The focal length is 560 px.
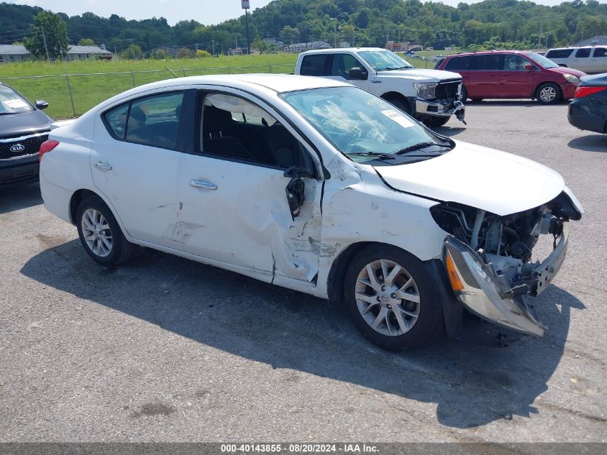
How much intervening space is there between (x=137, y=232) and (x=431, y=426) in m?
3.19

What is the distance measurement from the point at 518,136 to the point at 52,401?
1113 cm

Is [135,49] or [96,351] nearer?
[96,351]

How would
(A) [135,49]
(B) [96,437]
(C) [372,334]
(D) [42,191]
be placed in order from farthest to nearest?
1. (A) [135,49]
2. (D) [42,191]
3. (C) [372,334]
4. (B) [96,437]

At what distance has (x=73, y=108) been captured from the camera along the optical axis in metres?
20.8

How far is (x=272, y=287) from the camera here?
4984 mm

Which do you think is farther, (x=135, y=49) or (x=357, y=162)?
(x=135, y=49)

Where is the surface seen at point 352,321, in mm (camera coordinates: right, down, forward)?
(356, 691, 4133)

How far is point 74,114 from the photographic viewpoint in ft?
68.3

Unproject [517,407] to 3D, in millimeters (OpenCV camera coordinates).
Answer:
(1221, 1030, 3218)

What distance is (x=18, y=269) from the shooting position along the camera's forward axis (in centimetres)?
572

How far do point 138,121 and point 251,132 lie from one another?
3.53 ft

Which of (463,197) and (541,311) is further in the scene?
(541,311)

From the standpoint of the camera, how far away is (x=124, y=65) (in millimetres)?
43898

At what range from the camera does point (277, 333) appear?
420cm

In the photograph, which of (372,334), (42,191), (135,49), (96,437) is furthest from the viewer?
(135,49)

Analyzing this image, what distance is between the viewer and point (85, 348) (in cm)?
410

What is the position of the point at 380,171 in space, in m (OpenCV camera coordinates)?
(0.53, -0.38, 3.83)

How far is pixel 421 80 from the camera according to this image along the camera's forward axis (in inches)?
496

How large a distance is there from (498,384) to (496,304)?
52 cm

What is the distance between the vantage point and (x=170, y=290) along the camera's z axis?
5054mm

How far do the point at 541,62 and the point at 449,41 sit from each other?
42534mm

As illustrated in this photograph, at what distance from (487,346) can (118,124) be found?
3745 mm
